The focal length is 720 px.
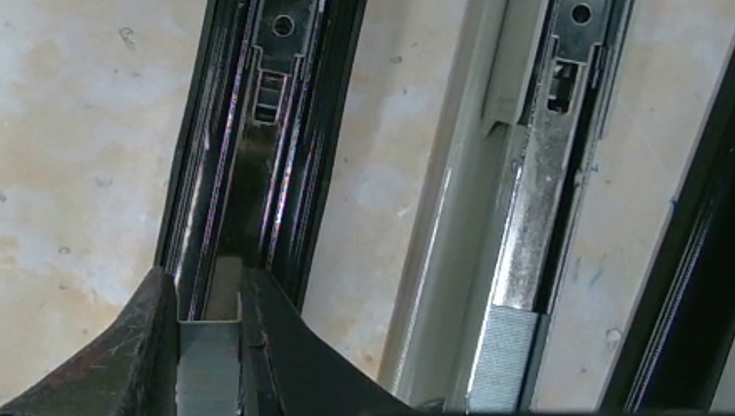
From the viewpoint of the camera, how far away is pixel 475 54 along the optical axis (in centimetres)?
18.3

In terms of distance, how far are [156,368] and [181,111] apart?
0.335 feet

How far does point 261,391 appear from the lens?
0.085 metres

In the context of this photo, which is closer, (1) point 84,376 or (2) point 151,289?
(1) point 84,376

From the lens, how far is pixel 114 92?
177 millimetres

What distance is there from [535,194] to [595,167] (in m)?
0.037

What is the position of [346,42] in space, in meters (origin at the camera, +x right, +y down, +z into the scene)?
(-0.005, -0.039, 0.170)

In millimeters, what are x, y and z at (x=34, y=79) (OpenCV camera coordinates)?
(-86, -33, 174)

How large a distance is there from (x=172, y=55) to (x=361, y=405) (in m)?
0.123

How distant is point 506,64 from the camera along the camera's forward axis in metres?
0.169

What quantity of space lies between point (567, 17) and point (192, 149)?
0.085 m

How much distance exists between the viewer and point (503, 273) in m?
0.169

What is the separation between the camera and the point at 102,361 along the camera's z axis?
0.294 feet

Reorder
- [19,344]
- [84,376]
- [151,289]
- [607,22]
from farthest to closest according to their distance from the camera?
[19,344]
[607,22]
[151,289]
[84,376]

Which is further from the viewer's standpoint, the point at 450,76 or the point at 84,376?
the point at 450,76

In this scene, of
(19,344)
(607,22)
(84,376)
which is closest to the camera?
(84,376)

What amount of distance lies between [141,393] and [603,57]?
123mm

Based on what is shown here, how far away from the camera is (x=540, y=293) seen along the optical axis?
17.1cm

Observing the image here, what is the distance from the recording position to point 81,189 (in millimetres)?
180

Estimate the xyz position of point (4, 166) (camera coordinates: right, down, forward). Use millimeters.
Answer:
(-96, -11, 177)

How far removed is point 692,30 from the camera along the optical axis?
0.631 ft

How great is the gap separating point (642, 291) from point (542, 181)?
0.056m

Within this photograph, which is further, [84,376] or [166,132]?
[166,132]
